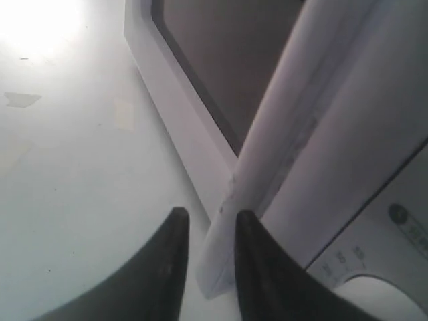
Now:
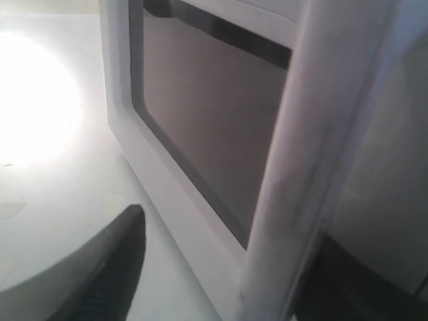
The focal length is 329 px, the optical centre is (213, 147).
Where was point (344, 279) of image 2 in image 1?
on the gripper
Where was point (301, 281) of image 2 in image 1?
moved
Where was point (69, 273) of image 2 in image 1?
on the gripper
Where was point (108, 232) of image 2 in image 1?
on the gripper
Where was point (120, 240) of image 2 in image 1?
on the gripper
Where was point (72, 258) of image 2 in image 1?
on the gripper
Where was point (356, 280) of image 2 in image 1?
on the gripper
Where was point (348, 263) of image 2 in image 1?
on the gripper
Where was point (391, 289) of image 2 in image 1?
on the gripper
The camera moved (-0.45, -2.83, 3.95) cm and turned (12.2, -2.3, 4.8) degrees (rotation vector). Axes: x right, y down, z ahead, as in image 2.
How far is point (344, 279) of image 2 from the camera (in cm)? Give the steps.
Same point in image 1: it moves with the camera, so can't triangulate
Depth ≈ 8.8 cm
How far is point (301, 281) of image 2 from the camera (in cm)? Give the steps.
Same point in image 1: it moved, so can't triangulate
Depth ≈ 10.1 cm
